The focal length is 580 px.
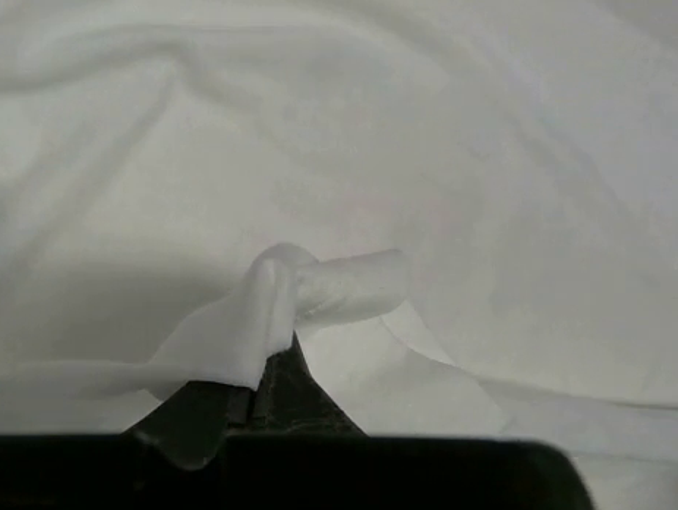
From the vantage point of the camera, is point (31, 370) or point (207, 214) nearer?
point (31, 370)

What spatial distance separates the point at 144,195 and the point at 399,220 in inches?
5.76

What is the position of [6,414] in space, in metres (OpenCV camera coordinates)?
(-0.150, 0.072, 0.244)

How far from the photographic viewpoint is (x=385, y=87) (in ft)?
1.088

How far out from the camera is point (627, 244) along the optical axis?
0.432m

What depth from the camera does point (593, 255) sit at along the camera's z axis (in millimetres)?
417

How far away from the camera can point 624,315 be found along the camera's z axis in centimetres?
43.7

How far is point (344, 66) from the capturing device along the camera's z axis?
1.047ft

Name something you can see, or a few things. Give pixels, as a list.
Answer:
- cloth [297,292]

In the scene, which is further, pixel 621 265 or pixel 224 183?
pixel 621 265

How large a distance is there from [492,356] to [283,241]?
0.166 metres

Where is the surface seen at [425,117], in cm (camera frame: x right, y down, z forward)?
(5.0, -8.0, 34.5)

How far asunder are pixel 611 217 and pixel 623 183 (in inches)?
1.01

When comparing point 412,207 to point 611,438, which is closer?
point 412,207

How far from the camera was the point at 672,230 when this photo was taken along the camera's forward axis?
454mm

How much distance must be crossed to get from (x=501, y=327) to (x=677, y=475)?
0.227m

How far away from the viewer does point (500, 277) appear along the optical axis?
1.245 feet

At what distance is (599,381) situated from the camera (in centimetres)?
43.0
